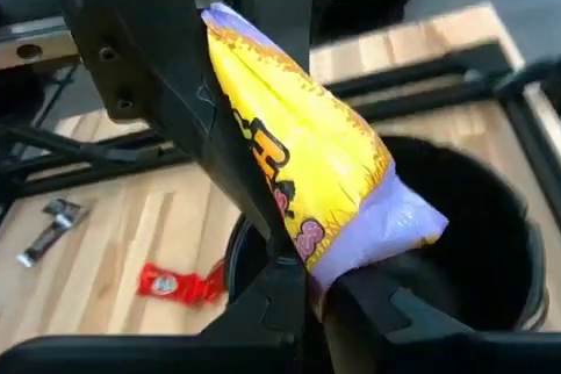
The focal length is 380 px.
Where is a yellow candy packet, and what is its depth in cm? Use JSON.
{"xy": [358, 218], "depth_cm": 8.8}
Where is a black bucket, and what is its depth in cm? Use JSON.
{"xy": [466, 257], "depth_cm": 27.2}
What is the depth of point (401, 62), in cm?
49.1
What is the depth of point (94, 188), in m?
0.58
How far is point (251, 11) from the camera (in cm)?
12.3
